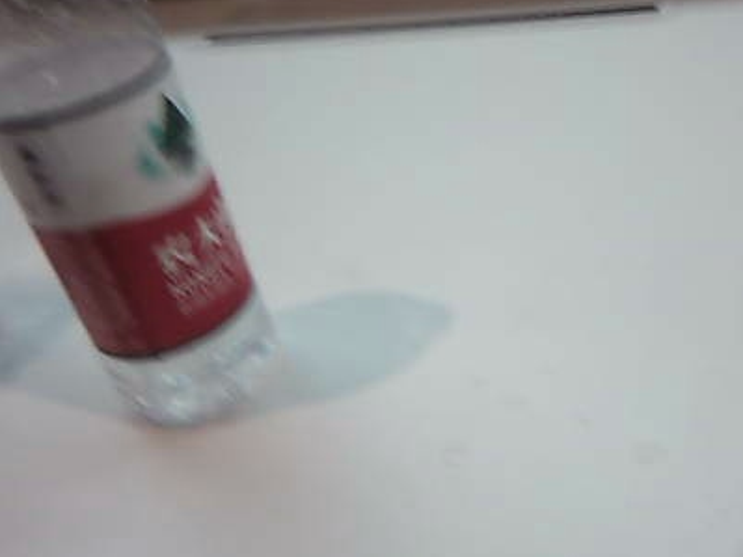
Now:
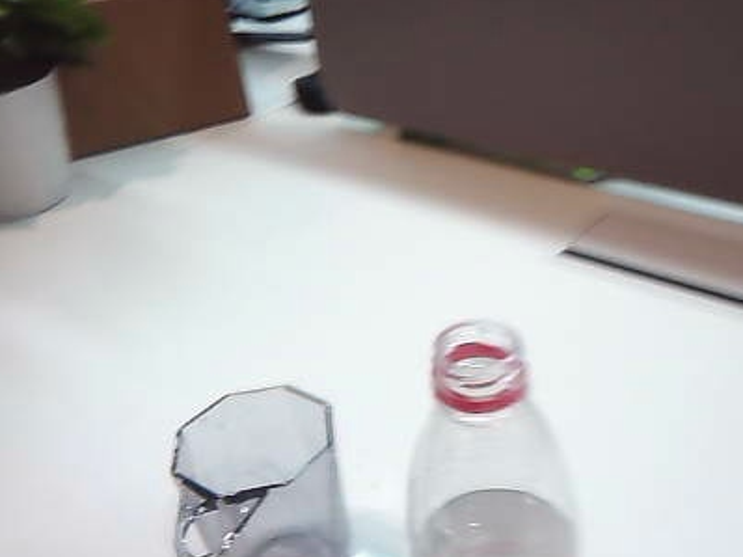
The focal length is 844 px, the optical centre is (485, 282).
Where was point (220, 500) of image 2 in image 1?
out of view
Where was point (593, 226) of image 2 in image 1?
[236, 16]
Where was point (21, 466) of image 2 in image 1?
out of view
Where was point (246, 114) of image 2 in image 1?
out of view
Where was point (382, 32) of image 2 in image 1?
out of view
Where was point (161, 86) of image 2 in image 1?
out of view
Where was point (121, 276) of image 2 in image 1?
out of view
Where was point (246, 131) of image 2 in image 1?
out of view
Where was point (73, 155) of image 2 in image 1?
out of view
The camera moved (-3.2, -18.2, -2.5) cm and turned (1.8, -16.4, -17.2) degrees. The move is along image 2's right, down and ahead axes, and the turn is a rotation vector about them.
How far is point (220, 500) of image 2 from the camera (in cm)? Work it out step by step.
Same point in image 1: out of view, so can't triangulate
Depth by eye ≈ 39.3 cm
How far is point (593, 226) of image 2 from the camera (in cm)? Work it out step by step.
Same point in image 1: (236, 16)
Lens distortion: small
With the camera's turn undone = (236, 16) rotated by (-1.8, 16.4, 17.2) degrees = (564, 28)
Disparity in y = 28 − 226 = -198 px
Pixels from centre = 28 − 282 = -254 px
Depth = (focal length × move down − pixels from centre × move ahead) ÷ disparity = (844 × (-18.2) − (-254) × (-2.5)) ÷ (-198) = (-15360.8 − 635) ÷ (-198) = -15995.8 ÷ (-198) = 80.8 cm
